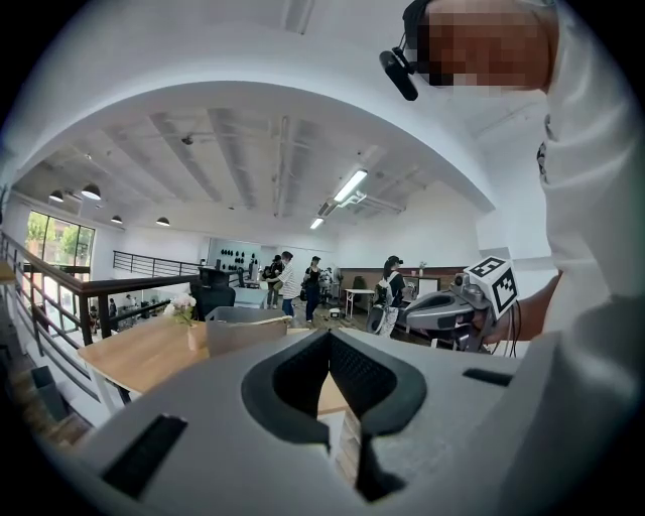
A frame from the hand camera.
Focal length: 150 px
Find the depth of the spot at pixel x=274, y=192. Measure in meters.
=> Roughly 4.275 m from the viewpoint.
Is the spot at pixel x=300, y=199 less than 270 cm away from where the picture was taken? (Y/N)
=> N
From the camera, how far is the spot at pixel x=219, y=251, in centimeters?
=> Looks like 556.8 cm.
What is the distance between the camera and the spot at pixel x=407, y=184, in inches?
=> It's roughly 112.2 in from the lens.
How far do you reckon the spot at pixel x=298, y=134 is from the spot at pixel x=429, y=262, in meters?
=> About 3.336 m, straight-line.
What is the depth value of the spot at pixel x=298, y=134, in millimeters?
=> Looks like 2241 mm.
